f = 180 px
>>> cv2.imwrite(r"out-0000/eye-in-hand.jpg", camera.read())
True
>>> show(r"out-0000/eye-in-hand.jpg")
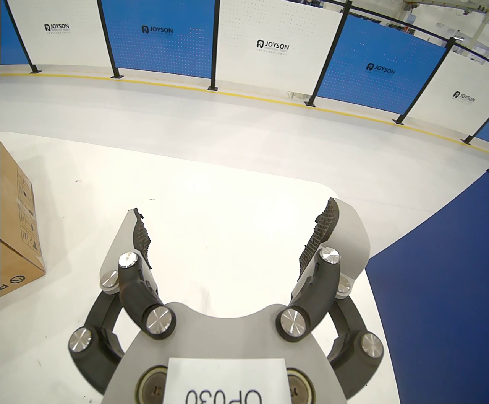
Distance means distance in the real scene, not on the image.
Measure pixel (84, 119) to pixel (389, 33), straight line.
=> About 3.38 m.
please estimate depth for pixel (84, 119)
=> About 1.73 m.
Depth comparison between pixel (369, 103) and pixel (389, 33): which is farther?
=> Pixel (369, 103).
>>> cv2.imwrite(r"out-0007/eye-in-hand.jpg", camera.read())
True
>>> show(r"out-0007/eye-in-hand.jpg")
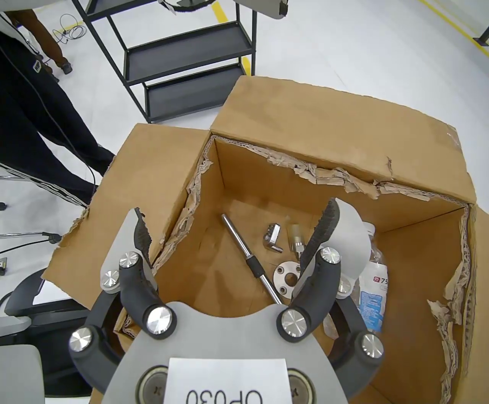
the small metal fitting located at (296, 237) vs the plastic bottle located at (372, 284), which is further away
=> The small metal fitting.
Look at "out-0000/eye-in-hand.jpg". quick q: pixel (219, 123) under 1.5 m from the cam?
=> No.
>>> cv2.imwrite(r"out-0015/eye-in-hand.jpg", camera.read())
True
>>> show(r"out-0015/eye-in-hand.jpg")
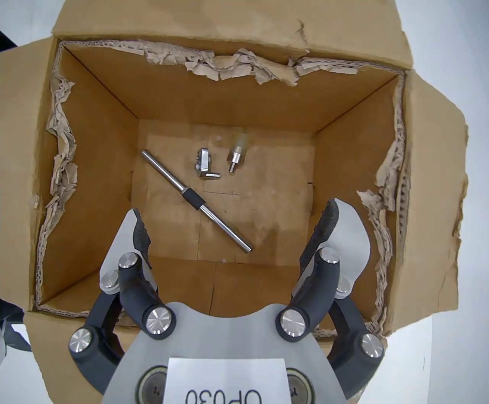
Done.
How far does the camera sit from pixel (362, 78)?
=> About 0.15 m.
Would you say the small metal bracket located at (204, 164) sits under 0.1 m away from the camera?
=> No.
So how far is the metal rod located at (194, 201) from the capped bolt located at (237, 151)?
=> About 0.10 m.
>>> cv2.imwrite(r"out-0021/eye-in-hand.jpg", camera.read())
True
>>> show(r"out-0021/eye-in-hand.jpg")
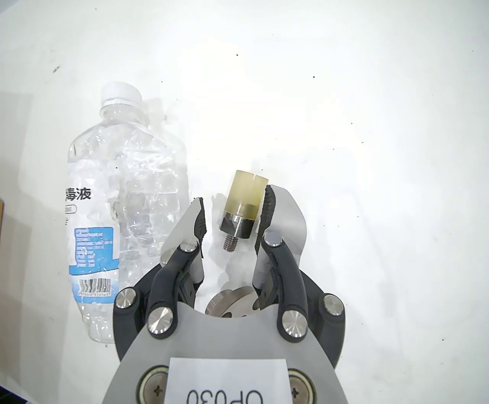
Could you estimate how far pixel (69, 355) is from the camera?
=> About 0.20 m.
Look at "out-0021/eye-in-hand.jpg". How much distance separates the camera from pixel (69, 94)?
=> About 0.19 m.
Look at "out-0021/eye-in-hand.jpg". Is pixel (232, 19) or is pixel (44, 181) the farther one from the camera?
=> Pixel (44, 181).
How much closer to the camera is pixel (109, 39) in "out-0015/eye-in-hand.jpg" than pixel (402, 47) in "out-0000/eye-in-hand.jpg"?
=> 1.73 m.
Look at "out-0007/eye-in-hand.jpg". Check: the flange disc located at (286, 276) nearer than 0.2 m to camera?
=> No.
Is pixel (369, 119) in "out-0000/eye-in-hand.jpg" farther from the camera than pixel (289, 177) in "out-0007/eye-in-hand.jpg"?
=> Yes.
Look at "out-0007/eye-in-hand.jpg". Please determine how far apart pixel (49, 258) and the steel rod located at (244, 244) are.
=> About 1.20 m.
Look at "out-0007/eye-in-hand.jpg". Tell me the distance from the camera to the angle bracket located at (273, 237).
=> About 0.31 m.
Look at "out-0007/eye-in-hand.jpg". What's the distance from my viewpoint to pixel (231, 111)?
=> About 0.23 m.
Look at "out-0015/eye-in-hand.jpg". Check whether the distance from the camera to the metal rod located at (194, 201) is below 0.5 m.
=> Yes.
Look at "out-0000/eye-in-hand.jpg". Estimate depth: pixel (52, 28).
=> About 2.07 m.
